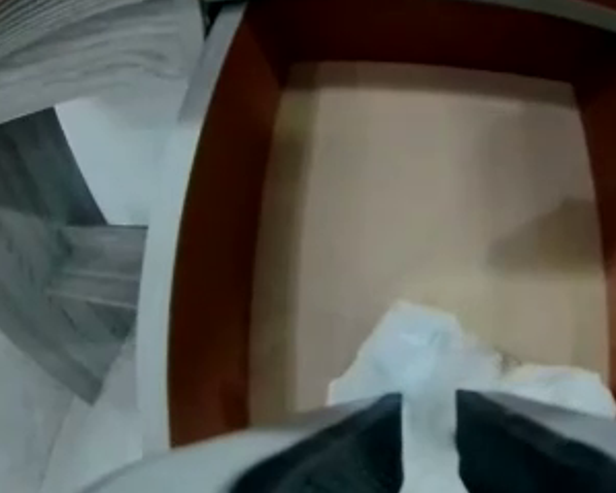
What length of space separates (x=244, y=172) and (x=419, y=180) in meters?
0.080

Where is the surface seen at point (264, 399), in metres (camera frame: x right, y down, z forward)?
(-0.023, 0.070, 0.142)

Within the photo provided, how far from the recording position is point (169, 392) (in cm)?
9.6

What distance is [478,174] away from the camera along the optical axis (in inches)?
5.22

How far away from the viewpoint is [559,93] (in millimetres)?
126

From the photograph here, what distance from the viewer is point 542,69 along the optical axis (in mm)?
124

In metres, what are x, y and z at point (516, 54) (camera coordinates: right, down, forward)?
(0.102, -0.105, 0.122)

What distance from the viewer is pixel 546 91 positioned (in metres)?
0.129

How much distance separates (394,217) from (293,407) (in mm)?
99

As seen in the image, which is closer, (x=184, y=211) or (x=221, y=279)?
(x=184, y=211)

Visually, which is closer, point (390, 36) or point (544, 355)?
point (544, 355)

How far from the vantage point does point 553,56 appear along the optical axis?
0.371 ft

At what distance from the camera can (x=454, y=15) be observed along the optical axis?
0.112m

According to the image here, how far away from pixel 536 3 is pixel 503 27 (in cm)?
3.9

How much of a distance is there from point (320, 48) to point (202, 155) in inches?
3.76

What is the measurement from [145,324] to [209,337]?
0.026 meters

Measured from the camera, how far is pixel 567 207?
11.7 cm

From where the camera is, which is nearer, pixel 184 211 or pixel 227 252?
pixel 184 211

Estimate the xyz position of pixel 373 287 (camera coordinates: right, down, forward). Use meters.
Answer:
(0.029, 0.019, 0.136)

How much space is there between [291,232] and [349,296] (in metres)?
0.040

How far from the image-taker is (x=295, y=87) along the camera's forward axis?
0.164 m
